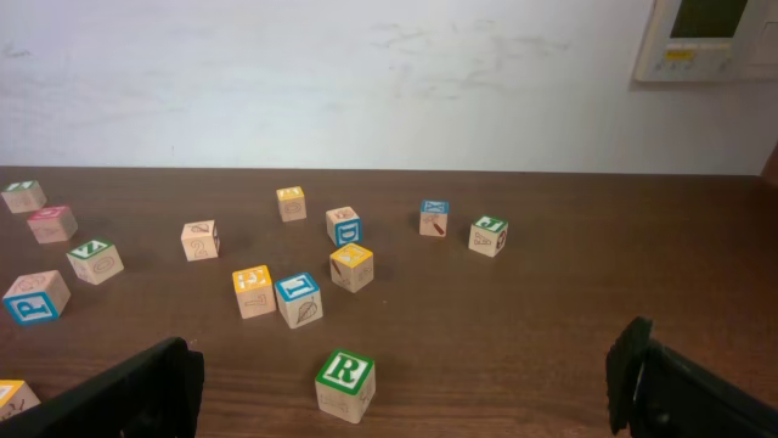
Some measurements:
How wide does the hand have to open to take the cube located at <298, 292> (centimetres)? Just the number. 3.6
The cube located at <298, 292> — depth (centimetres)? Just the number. 32.8
